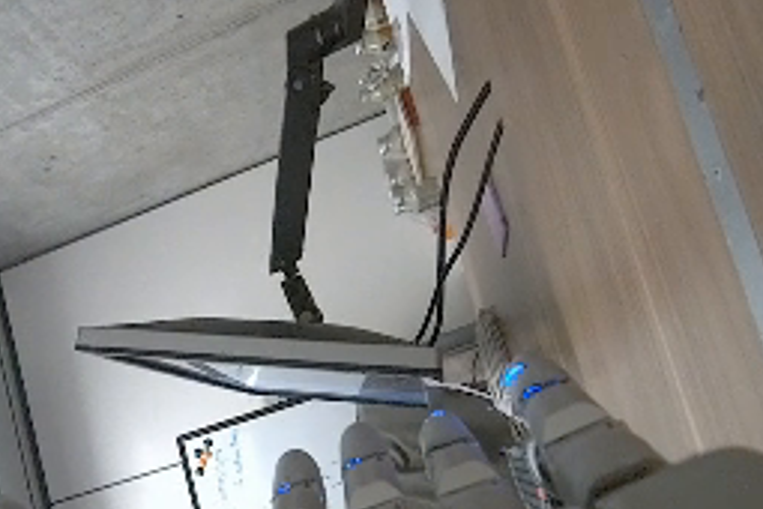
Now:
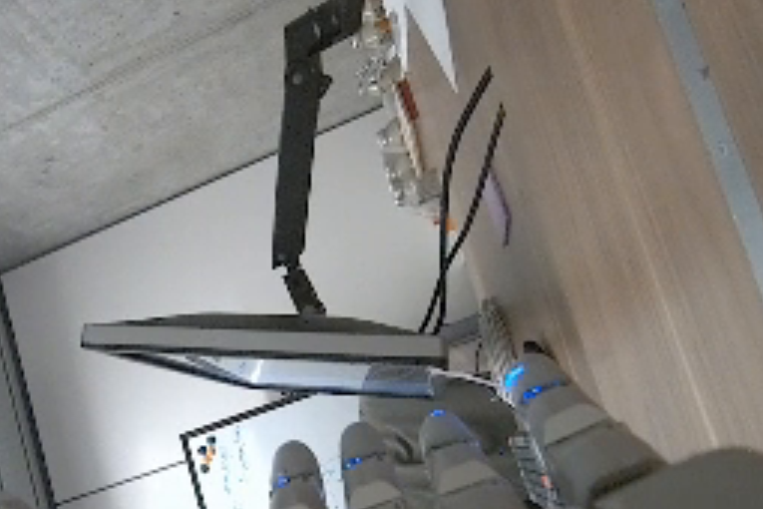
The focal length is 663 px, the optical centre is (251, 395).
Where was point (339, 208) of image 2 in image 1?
[339, 213]
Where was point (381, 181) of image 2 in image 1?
[381, 187]
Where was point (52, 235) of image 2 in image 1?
[52, 233]
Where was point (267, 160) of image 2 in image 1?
[269, 163]
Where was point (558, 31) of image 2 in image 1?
[556, 47]
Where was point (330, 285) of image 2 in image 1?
[327, 293]
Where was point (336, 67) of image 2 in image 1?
[338, 73]
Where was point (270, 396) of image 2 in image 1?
[268, 400]
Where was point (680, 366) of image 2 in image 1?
[673, 386]
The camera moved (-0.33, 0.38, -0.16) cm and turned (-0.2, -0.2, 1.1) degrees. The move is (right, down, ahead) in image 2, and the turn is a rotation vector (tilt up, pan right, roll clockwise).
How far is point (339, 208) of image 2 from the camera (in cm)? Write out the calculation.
Match in image 1: (339, 213)
Lens distortion: small, but non-square pixels can throw off triangulation
Estimated depth ≈ 232.7 cm
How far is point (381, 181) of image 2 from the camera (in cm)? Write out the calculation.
Match in image 1: (381, 187)
Lens distortion: small, but non-square pixels can throw off triangulation
Estimated depth ≈ 230.1 cm
